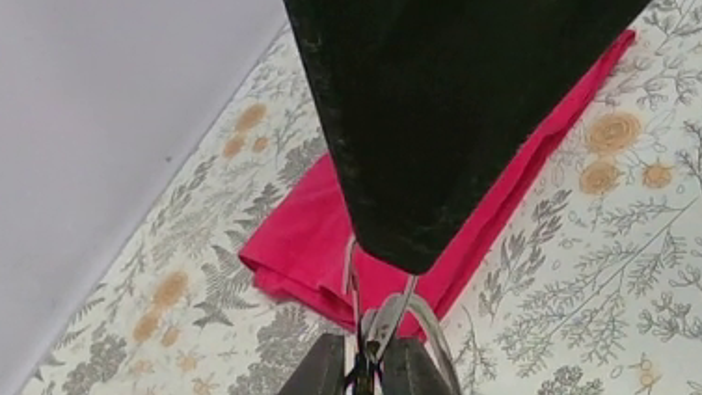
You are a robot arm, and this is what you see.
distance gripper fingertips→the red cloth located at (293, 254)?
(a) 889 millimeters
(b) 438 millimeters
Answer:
(b) 438 millimeters
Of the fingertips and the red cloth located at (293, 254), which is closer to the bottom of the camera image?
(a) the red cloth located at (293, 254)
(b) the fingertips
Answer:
(b) the fingertips
